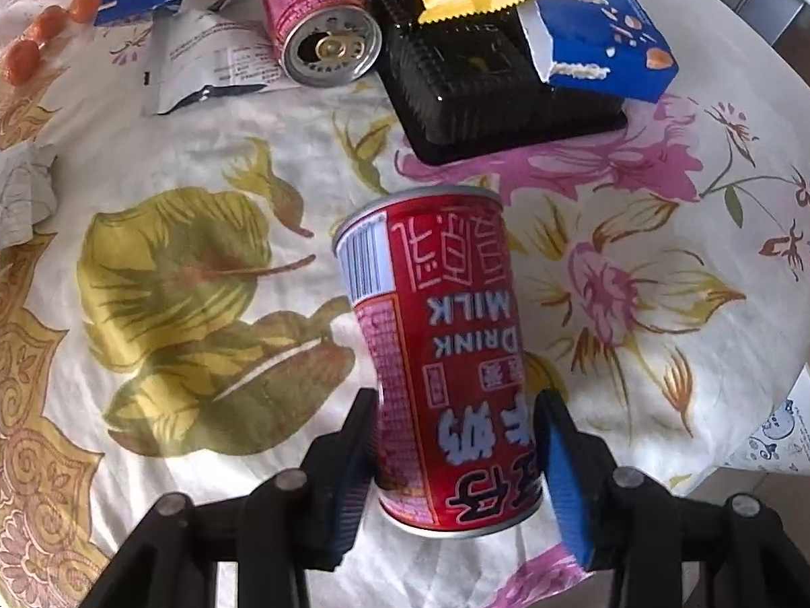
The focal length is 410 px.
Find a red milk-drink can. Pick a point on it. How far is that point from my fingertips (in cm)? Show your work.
Where the fingertips would meet: pixel (456, 405), depth ≈ 13.1 cm
Red milk-drink can: pixel (424, 258), depth ≈ 9.5 cm
Ahead = object depth - fingertip depth = 9.5 - 13.1 = -3.6 cm
Right of the fingertips ≈ -0.7 cm
Down from the fingertips ≈ -4.4 cm
Distance = sqrt(ahead^2 + right^2 + down^2) = sqrt((-3.6)^2 + (-0.7)^2 + (-4.4)^2) = 5.7 cm
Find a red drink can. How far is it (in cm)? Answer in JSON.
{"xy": [323, 29], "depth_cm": 14.9}
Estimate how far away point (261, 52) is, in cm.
16.9
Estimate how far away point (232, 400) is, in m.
0.130
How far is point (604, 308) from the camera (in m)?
0.160
